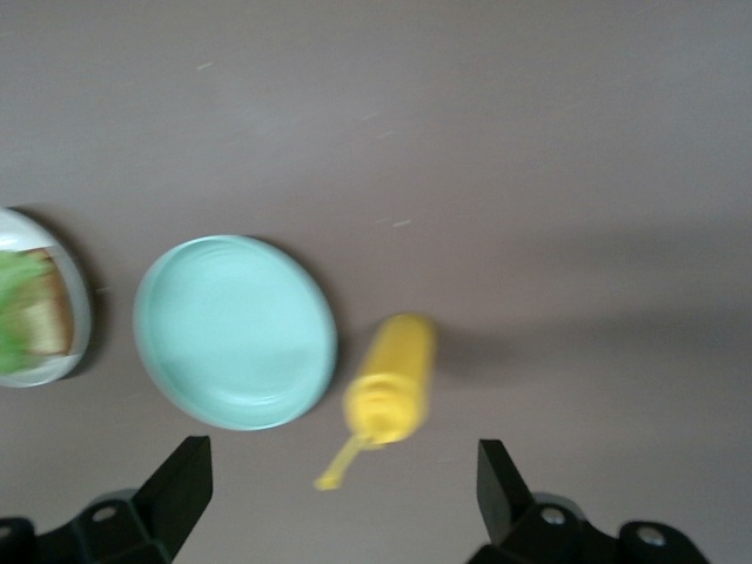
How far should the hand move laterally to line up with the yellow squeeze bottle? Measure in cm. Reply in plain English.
About 1.5 centimeters right, I think.

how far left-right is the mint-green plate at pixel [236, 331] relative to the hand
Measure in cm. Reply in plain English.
Something like 12.9 centimeters left.

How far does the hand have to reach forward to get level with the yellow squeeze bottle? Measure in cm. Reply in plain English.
About 11.7 centimeters, forward only.

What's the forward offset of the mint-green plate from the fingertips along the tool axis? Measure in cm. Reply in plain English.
Looks like 29.3 centimeters.

